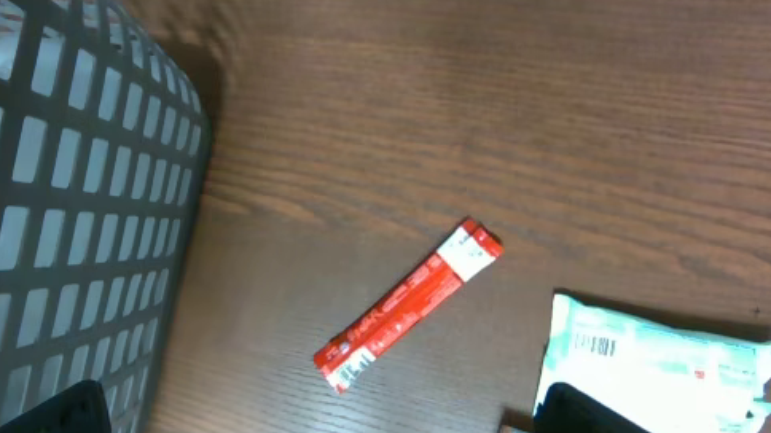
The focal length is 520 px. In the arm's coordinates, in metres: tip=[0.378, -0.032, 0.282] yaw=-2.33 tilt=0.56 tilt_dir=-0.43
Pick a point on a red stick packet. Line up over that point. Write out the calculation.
Red stick packet: pixel (467, 252)
Where the gripper would land: (393, 301)
Error right in the picture ≈ 0.051 m
Error up in the picture ≈ 0.036 m
Picture right, in the arm's axes = (cos(yaw), sin(yaw)) = (cos(-2.33), sin(-2.33)) = (-0.688, -0.725)
Picture up, in the arm's axes = (-sin(yaw), cos(yaw)) = (0.725, -0.688)
Move = error right × picture right + error up × picture up = 0.051 × (-0.688, -0.725) + 0.036 × (0.725, -0.688) = (-0.009, -0.062) m
Target = tip + move = (0.378, -0.032) + (-0.009, -0.062) = (0.369, -0.094) m
Distance to move = √((-0.009)² + (-0.062)²) = 0.063 m
Lined up before the move (within 0.02 m)? 0.063 ≥ 0.02, so no
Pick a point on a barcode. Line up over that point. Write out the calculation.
Barcode: pixel (591, 344)
Where the gripper would land: (393, 301)
Error right in the picture ≈ 0.129 m
Error up in the picture ≈ -0.024 m
Picture right, in the arm's axes = (cos(yaw), sin(yaw)) = (cos(-2.33), sin(-2.33)) = (-0.688, -0.725)
Picture up, in the arm's axes = (-sin(yaw), cos(yaw)) = (0.725, -0.688)
Move = error right × picture right + error up × picture up = 0.129 × (-0.688, -0.725) + (-0.024) × (0.725, -0.688) = (-0.106, -0.077) m
Target = tip + move = (0.378, -0.032) + (-0.106, -0.077) = (0.272, -0.109) m
Distance to move = √((-0.106)² + (-0.077)²) = 0.131 m
Lined up before the move (within 0.02 m)? 0.131 ≥ 0.02, so no
